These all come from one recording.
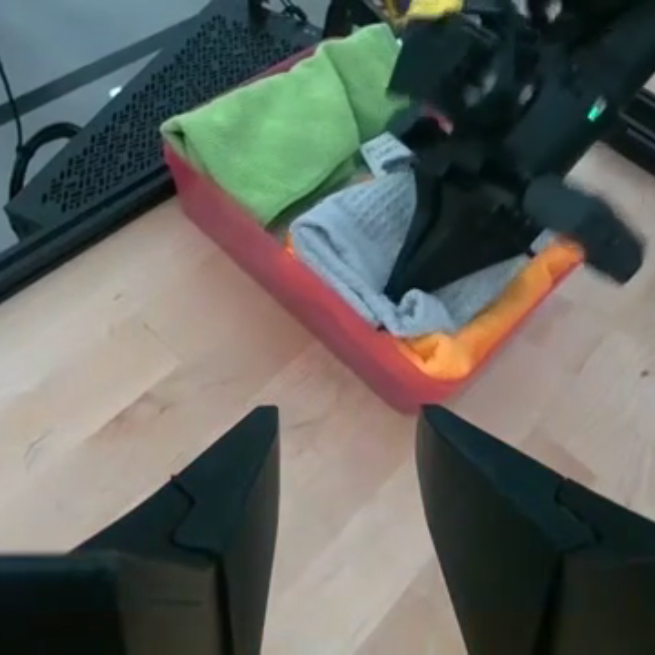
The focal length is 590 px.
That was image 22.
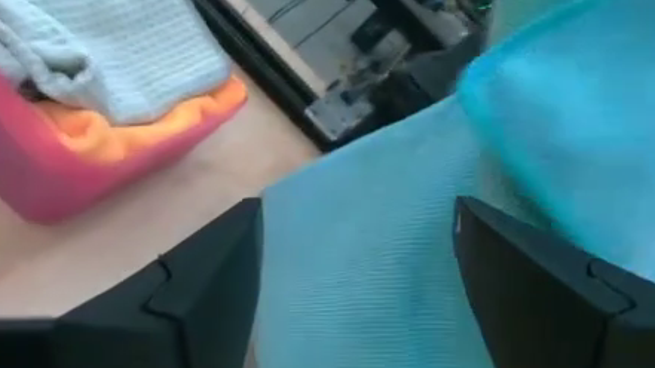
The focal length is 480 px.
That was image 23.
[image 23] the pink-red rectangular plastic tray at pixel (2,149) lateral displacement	0.175 meters left.
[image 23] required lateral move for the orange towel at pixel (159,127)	Left.
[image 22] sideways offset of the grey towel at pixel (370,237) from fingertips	0.031 meters right.
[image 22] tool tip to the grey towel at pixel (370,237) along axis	0.247 meters.
